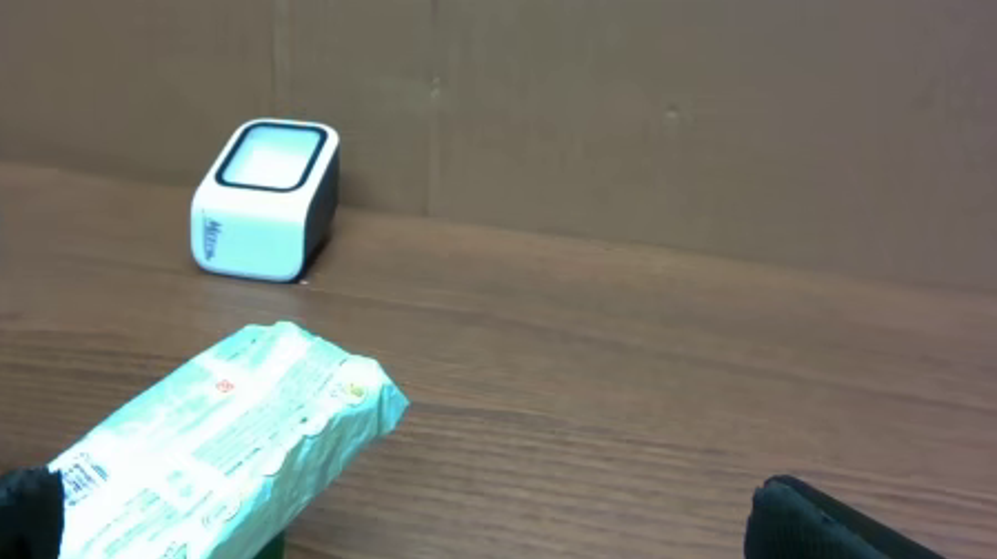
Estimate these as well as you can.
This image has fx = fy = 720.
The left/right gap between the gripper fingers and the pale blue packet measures 6 cm left.
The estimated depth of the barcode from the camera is 20 cm.
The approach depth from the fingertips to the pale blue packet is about 8 cm.
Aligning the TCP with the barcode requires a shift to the left.
